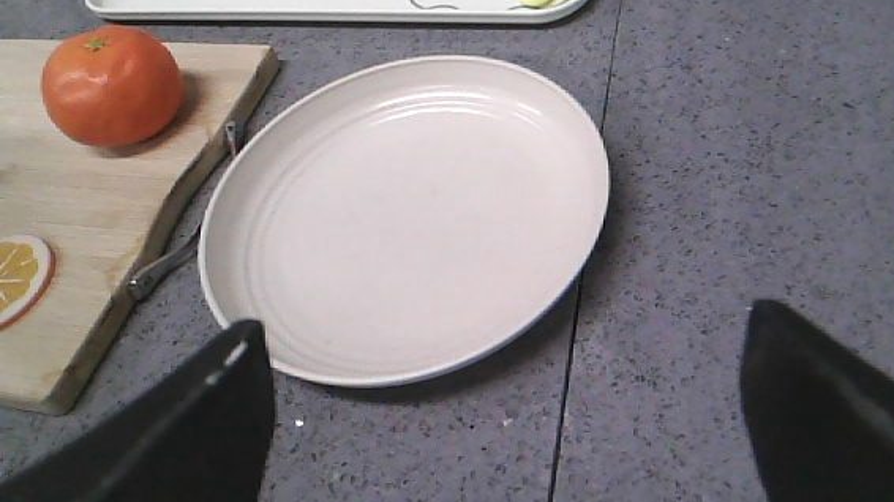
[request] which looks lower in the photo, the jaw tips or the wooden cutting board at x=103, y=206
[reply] the jaw tips
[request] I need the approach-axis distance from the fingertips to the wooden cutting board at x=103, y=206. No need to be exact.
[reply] about 281 mm
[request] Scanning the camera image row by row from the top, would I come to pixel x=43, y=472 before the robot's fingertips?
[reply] no
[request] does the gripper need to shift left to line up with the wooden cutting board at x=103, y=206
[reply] yes
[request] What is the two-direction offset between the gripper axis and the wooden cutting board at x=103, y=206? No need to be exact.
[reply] 216 mm left; 101 mm down
